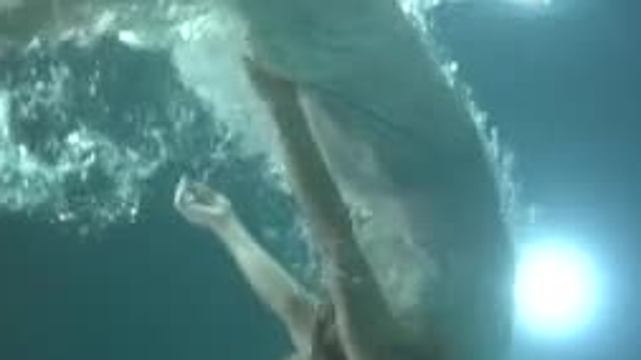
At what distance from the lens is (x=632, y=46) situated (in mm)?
21068

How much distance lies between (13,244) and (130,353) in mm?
2763

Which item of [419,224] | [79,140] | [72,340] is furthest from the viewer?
[79,140]

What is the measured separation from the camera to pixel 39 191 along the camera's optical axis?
65.1ft

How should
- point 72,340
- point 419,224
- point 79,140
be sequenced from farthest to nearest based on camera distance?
point 79,140 > point 72,340 > point 419,224

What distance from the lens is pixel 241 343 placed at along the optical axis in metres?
19.3

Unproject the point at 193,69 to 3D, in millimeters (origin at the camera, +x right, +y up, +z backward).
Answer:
(-1612, 1396, -13923)

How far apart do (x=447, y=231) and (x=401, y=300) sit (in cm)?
41

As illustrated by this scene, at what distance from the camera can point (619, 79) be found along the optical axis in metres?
21.3

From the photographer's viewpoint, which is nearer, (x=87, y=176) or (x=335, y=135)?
(x=335, y=135)

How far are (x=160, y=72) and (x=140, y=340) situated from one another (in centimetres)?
542

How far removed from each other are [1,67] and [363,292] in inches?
567

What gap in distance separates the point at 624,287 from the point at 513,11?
5.70 meters

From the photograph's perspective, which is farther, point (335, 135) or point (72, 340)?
point (72, 340)

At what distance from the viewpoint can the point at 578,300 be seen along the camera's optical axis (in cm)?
1903

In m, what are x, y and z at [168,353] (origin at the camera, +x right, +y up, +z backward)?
(-2.66, -3.03, -19.01)

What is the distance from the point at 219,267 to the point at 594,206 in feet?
23.5

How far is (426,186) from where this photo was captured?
530 cm

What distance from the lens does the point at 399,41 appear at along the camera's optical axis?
17.4 ft

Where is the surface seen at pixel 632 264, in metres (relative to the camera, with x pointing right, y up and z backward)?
(5.69, -1.56, -20.37)

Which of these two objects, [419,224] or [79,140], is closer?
[419,224]

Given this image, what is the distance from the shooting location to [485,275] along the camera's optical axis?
5214 millimetres

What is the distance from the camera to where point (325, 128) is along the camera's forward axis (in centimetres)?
548
